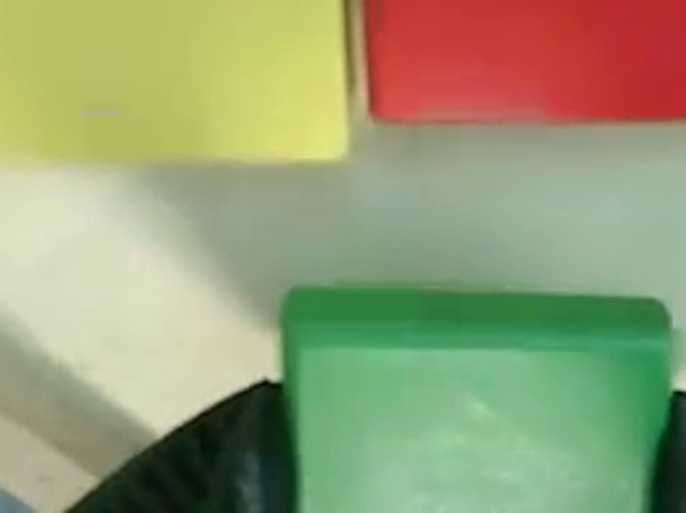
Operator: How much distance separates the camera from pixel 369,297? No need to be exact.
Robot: 11 cm
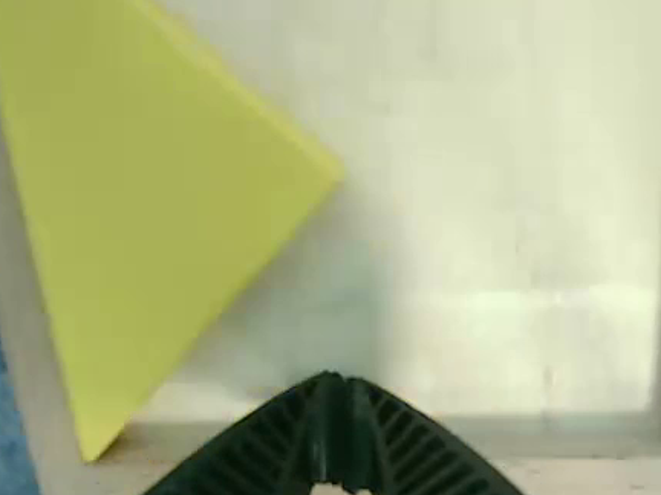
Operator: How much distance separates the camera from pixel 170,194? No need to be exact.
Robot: 11 cm
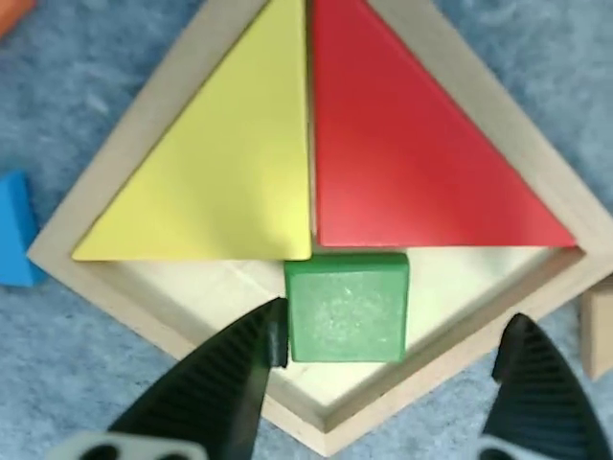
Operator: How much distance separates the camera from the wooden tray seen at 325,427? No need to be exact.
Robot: 15 cm
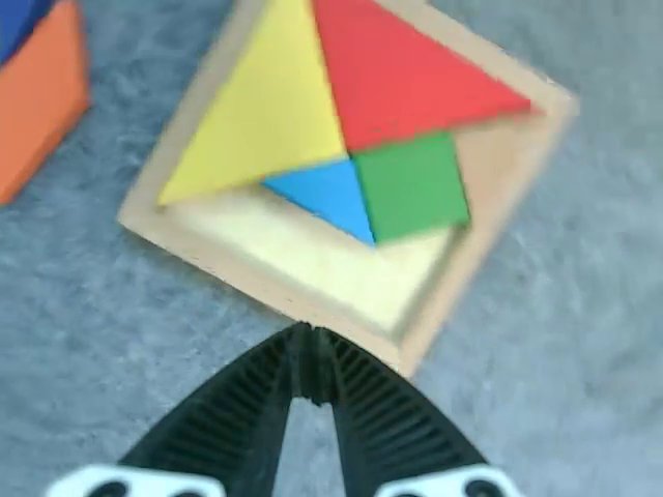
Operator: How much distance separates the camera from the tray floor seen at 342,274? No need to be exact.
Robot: 17 cm
